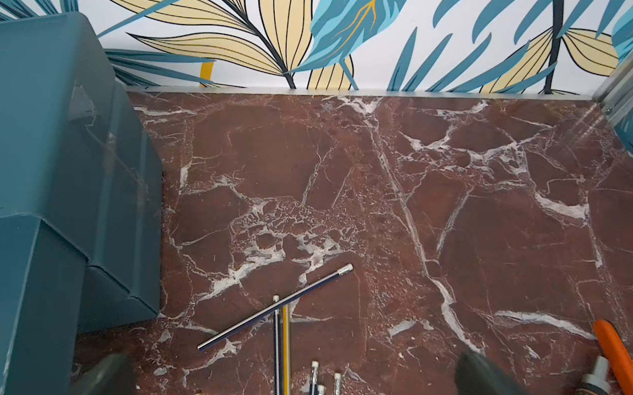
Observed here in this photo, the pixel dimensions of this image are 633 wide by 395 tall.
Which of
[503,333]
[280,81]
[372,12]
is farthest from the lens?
[280,81]

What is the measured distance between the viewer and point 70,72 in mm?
252

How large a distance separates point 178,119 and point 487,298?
48.8cm

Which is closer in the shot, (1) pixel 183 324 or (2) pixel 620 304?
(1) pixel 183 324

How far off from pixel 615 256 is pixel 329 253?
34.5 centimetres

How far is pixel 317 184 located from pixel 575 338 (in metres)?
0.328

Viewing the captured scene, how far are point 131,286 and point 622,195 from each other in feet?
2.013

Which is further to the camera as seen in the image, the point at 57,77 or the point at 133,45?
the point at 133,45

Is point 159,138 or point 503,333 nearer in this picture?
point 503,333

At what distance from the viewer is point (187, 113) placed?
1.757 feet

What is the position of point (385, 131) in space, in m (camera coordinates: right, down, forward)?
(0.105, -0.096, 0.531)

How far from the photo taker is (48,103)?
23.3cm

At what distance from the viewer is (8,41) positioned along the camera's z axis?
0.871 feet

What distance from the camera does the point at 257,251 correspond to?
1.392ft

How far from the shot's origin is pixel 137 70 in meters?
0.563

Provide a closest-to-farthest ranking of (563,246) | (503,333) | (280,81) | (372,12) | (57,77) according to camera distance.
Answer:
(57,77)
(503,333)
(563,246)
(372,12)
(280,81)

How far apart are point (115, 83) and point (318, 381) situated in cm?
35.8

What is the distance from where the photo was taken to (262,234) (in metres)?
0.436

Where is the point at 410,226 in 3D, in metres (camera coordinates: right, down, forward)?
(0.119, 0.034, 0.452)

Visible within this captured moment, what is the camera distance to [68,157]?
232 millimetres

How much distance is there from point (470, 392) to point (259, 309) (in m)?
0.322

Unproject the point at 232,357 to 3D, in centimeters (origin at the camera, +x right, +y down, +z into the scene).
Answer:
(-9.0, 15.7, 36.4)

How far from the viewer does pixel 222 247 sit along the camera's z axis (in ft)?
1.394
